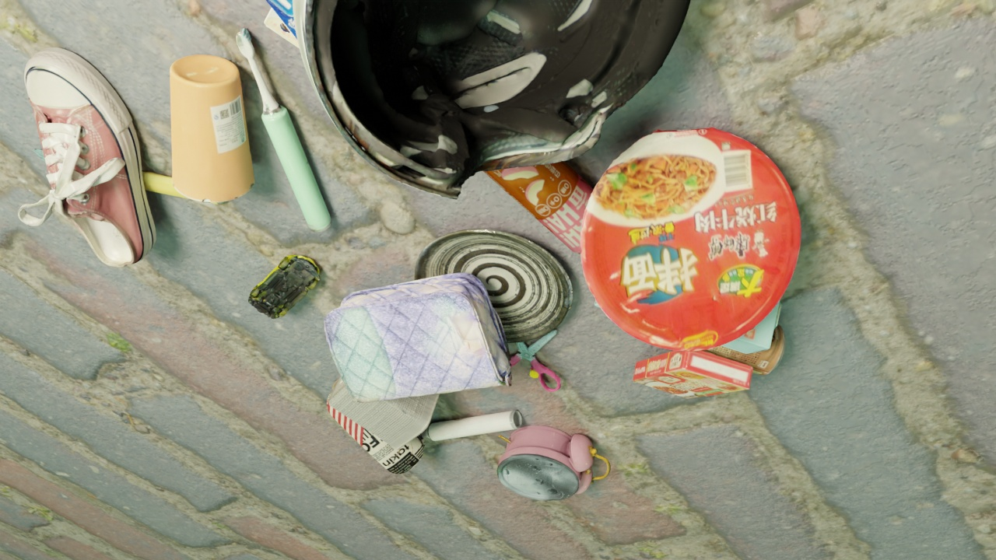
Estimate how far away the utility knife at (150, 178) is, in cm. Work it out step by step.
Edge pixels: (39, 155), (174, 187)
Physical size across the line of sight ≈ 15.2 cm
Apparent size = √((174 − 39)² + (187 − 155)²) = 139 px
Focal length ≈ 710 px
Depth = focal length × physical size ÷ apparent size = 710 × 15.2 ÷ 139 = 77.6 cm
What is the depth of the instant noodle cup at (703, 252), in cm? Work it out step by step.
Edge pixels: (691, 129), (691, 349)
Physical size across the line of sight ≈ 19.7 cm
Apparent size = 349 − 129 = 220 px
Depth = focal length × physical size ÷ apparent size = 710 × 19.7 ÷ 220 = 63.6 cm
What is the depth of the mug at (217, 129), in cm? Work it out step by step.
Edge pixels: (196, 54), (217, 202)
Physical size across the line of sight ≈ 14.3 cm
Apparent size = √((217 − 196)² + (202 − 54)²) = 149 px
Depth = focal length × physical size ÷ apparent size = 710 × 14.3 ÷ 149 = 68.1 cm
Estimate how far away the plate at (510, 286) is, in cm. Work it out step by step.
Edge pixels: (436, 239), (560, 324)
Physical size across the line of sight ≈ 16.8 cm
Apparent size = √((560 − 436)² + (324 − 239)²) = 150 px
Depth = focal length × physical size ÷ apparent size = 710 × 16.8 ÷ 150 = 79.5 cm
